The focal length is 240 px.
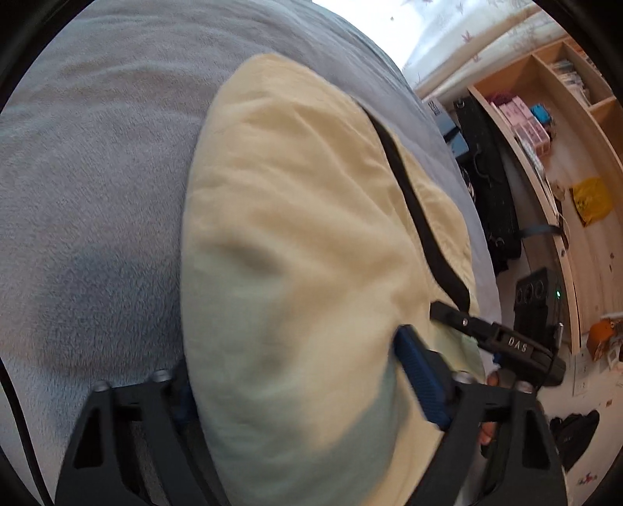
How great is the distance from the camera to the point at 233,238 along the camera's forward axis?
0.074 meters

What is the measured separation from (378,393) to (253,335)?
0.058 metres

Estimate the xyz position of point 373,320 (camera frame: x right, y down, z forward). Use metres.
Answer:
(0.026, 0.024, 0.097)

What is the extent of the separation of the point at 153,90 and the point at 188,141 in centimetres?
5.3

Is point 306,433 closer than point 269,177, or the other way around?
point 306,433

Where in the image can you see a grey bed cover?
(90, 164)

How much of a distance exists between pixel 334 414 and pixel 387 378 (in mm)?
33

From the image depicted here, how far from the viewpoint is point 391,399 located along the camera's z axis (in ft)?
0.291

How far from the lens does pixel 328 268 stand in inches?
3.57

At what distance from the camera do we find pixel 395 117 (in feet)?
1.112

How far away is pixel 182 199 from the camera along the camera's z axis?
9.4cm

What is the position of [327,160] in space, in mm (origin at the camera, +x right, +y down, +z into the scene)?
(8, -51, 109)

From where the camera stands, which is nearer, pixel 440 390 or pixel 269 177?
pixel 440 390

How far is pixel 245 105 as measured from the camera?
95 millimetres

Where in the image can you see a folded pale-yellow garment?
[296,241]

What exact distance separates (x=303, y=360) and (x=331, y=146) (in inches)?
4.12

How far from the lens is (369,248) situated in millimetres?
107

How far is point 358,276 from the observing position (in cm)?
10.0

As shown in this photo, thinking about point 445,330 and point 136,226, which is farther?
point 445,330
